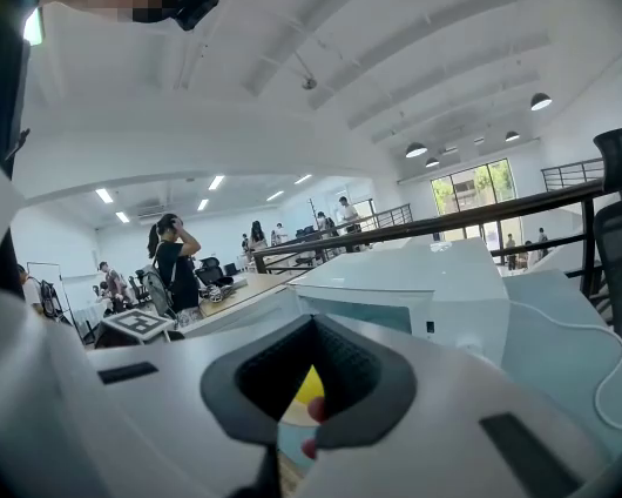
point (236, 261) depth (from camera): 212 in
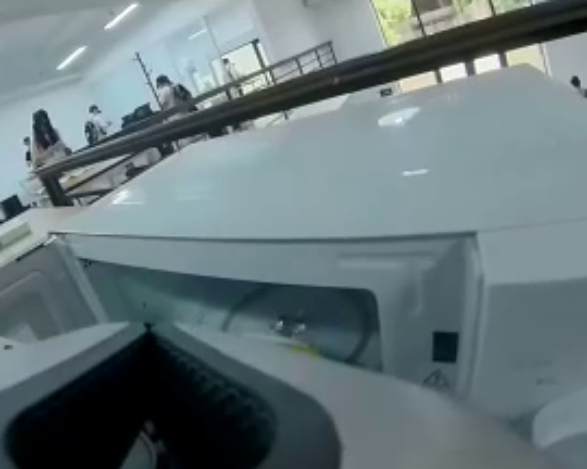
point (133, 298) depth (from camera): 14 in
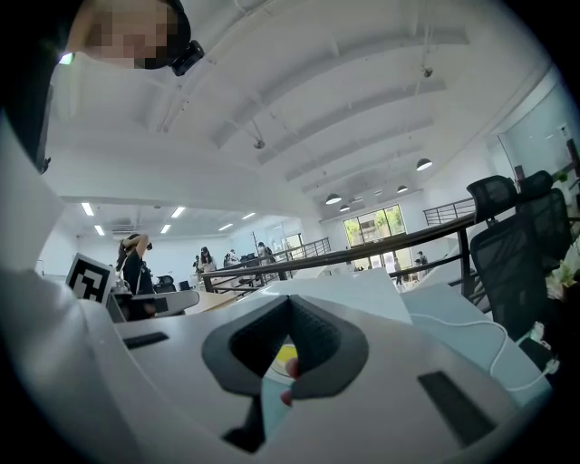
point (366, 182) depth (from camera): 209 in
